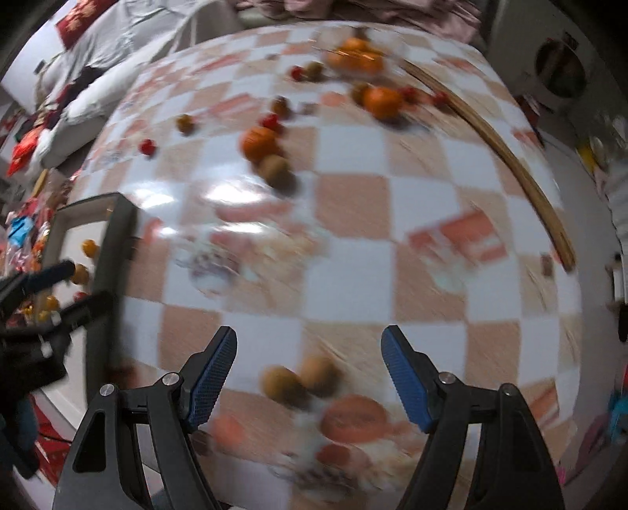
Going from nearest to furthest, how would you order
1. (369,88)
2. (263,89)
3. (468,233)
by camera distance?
(468,233) → (369,88) → (263,89)

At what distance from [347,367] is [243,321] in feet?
0.285

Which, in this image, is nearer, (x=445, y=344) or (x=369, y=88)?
(x=445, y=344)

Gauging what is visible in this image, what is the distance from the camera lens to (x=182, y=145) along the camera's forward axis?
241 millimetres

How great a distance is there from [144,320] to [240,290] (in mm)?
109

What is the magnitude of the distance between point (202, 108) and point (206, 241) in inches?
8.31

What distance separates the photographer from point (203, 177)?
0.222 metres

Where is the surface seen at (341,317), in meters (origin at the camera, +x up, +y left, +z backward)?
(-0.036, -0.025, -0.175)

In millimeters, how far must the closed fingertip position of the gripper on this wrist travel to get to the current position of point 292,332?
51

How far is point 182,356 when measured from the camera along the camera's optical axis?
180 millimetres

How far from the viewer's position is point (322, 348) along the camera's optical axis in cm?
17.1

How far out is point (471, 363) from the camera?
153 millimetres

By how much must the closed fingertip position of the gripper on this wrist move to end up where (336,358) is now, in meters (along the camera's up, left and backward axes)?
(-0.030, -0.019, -0.039)

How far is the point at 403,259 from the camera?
179 mm

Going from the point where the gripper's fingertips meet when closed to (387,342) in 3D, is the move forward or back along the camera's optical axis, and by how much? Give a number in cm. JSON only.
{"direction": "back", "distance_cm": 2.4}

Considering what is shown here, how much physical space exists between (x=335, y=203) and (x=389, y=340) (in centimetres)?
12.9

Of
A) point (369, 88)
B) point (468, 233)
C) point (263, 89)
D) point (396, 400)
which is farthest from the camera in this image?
point (263, 89)

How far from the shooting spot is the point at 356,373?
16.4cm

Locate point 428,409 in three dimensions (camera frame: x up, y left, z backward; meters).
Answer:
(-0.045, -0.038, -0.060)

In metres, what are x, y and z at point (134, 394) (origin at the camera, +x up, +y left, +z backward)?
(-0.046, 0.063, -0.061)

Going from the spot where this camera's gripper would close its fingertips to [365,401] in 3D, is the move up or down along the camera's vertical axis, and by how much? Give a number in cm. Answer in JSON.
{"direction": "down", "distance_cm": 6.3}

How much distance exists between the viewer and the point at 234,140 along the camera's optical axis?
0.753ft

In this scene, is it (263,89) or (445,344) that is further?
(263,89)

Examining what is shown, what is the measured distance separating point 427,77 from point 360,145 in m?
0.178

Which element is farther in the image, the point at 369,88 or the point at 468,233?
the point at 369,88

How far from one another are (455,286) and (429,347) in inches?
2.07

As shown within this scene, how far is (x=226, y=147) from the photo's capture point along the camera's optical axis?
0.749 ft
